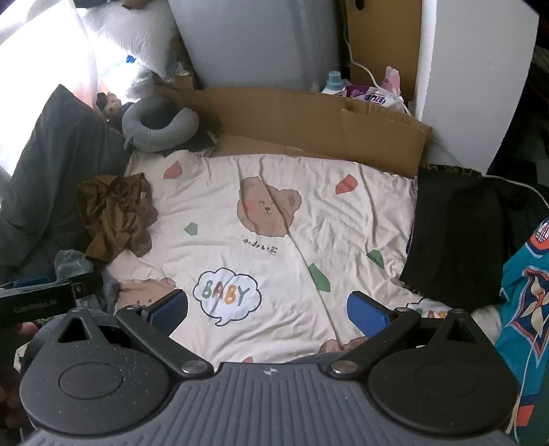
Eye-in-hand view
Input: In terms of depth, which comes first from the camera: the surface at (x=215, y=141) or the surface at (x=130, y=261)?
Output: the surface at (x=130, y=261)
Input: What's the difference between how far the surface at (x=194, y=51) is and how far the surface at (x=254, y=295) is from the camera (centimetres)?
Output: about 9.5 cm
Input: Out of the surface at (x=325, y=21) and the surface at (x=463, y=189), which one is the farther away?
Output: the surface at (x=325, y=21)
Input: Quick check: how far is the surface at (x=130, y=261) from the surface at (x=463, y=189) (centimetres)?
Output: about 95.3 cm
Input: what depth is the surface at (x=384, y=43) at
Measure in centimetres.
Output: about 60.6 cm
